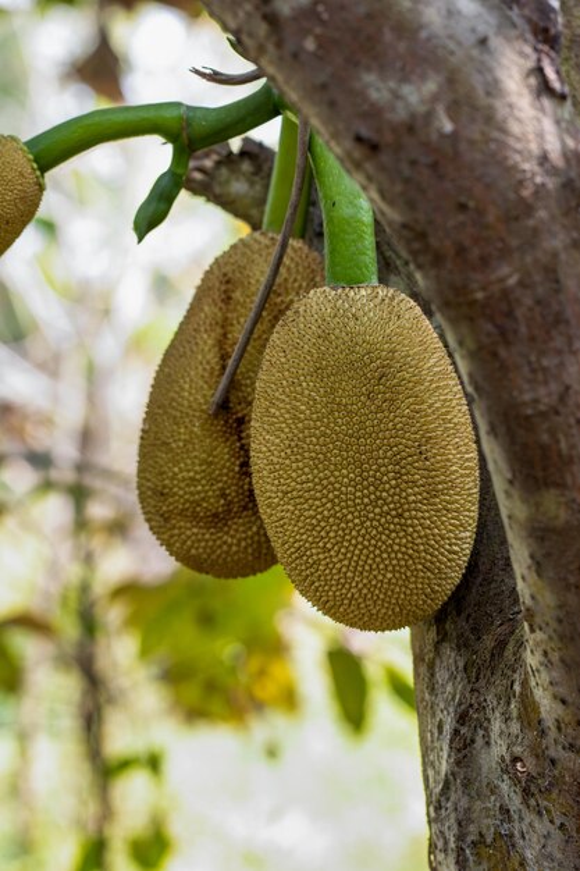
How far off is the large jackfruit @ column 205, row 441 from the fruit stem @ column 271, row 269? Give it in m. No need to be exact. about 0.2 m
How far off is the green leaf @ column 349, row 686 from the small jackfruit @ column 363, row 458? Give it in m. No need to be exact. about 0.9 m
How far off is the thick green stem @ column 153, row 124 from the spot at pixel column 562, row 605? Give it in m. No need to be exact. about 0.7 m
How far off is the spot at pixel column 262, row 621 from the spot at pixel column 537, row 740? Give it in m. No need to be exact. about 1.1 m
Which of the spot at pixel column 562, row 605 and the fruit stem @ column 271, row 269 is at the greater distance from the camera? the fruit stem @ column 271, row 269
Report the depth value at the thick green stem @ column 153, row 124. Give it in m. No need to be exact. about 1.6 m
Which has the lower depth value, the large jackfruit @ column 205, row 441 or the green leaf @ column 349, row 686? the large jackfruit
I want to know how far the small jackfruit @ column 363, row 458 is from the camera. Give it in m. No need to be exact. about 1.4 m
